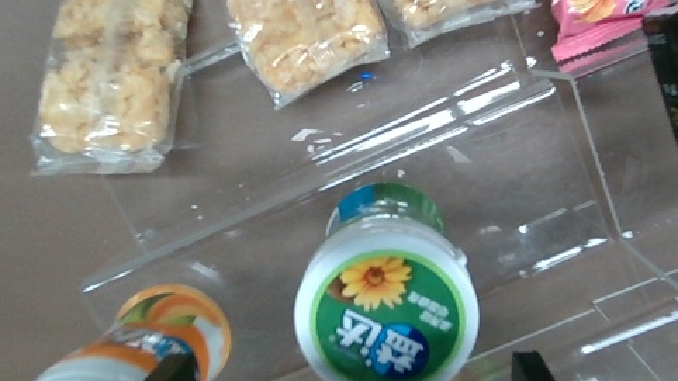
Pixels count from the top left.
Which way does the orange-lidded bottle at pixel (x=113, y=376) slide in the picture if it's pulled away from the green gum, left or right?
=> left
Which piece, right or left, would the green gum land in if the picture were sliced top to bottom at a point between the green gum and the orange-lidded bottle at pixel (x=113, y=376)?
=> right
